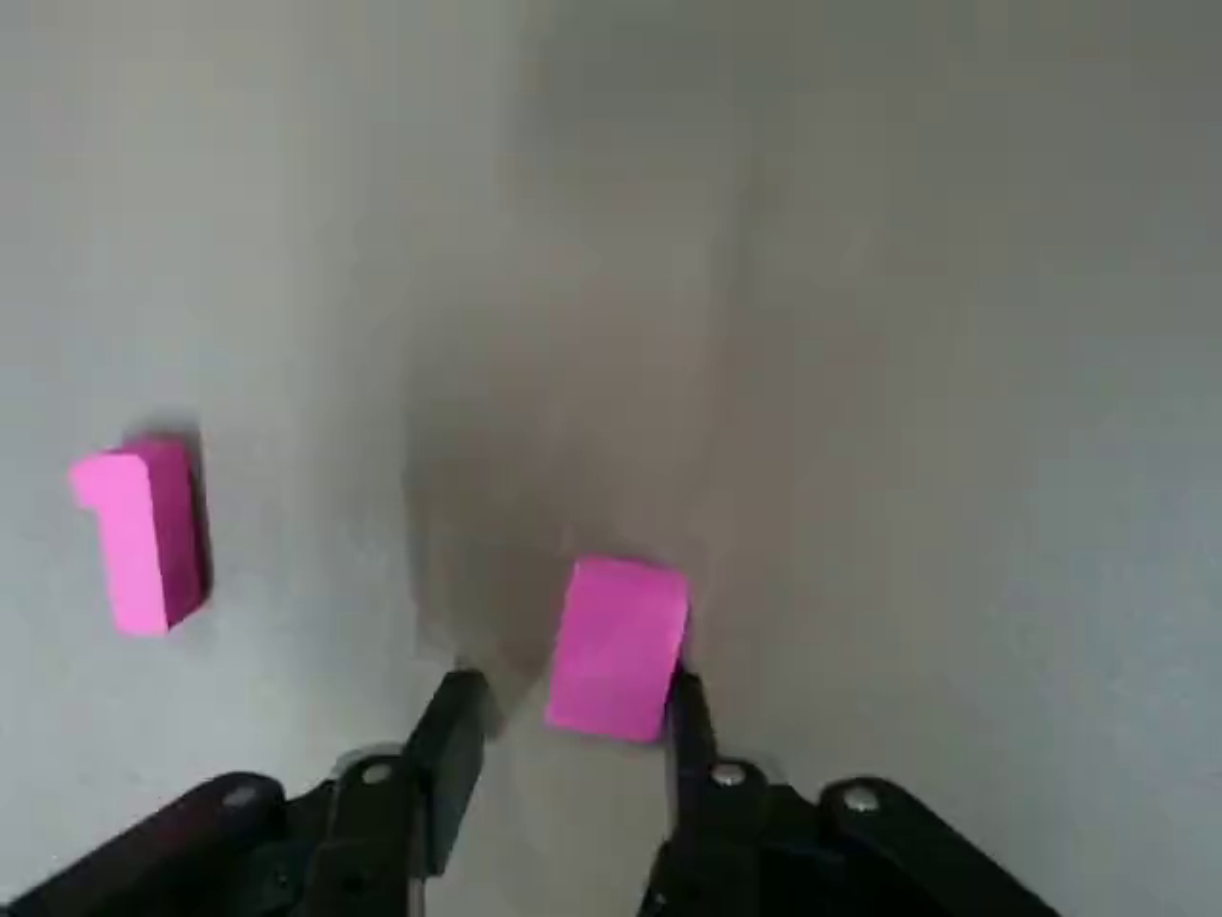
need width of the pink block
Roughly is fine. 2 cm
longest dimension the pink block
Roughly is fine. 3 cm
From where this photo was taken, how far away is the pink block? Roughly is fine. 14 cm
